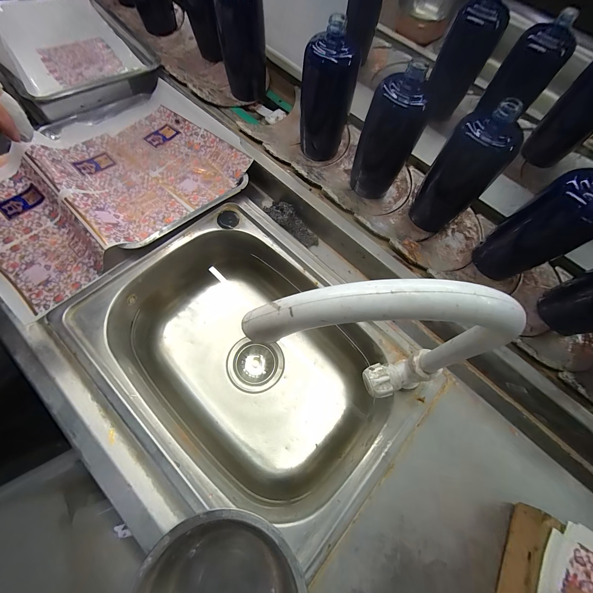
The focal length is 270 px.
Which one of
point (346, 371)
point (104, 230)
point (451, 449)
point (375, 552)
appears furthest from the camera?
point (346, 371)

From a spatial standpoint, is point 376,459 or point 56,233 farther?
point 56,233

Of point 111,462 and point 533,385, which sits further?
point 533,385

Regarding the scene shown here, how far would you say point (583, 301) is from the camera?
1.239 ft

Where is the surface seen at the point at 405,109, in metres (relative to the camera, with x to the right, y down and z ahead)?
(0.146, -0.251, 0.359)

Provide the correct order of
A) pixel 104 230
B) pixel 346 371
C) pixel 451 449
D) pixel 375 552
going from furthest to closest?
1. pixel 346 371
2. pixel 104 230
3. pixel 451 449
4. pixel 375 552

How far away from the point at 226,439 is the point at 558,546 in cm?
43.0

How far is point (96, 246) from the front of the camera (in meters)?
0.397

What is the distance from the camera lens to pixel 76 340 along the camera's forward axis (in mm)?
373

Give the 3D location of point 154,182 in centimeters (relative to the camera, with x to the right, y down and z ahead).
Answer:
(-26.2, -21.0, 49.4)

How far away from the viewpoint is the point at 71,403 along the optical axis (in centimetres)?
34.3

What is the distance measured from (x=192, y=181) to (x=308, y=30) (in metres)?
0.372

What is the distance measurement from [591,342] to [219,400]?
61.2 centimetres

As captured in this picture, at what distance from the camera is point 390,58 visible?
65.4 cm

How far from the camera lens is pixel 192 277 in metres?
0.516

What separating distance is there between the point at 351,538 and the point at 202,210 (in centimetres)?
50.8

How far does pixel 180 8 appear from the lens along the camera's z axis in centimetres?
65.9

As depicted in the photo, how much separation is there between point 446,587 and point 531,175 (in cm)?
72.0

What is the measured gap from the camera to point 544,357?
39.8 cm

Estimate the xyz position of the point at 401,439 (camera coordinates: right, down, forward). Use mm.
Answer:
(142, 193, 362)

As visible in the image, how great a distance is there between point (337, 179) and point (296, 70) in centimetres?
26.1

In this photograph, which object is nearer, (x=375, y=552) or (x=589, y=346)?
(x=375, y=552)

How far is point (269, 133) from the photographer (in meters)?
0.531
